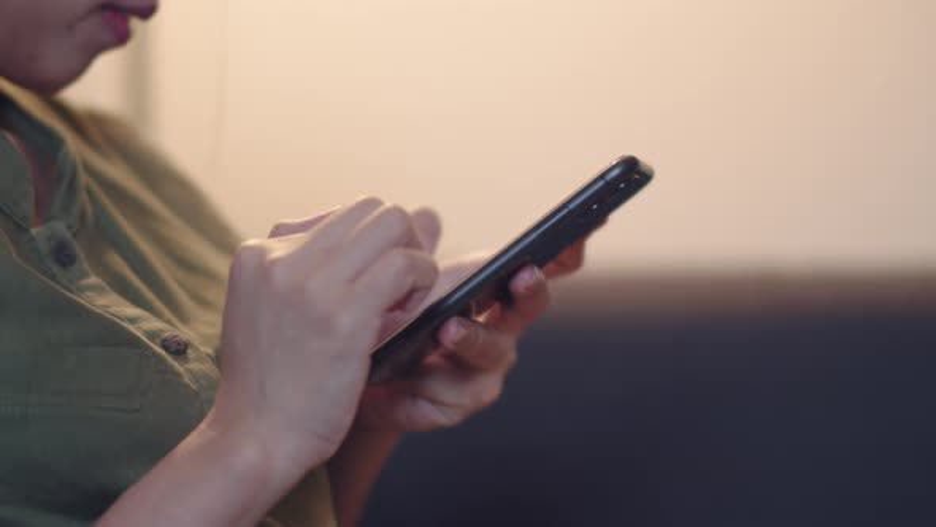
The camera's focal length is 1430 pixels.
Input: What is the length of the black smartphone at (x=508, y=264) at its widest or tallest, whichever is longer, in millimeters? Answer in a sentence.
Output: Judging from the image, the black smartphone at (x=508, y=264) is about 146 mm long.
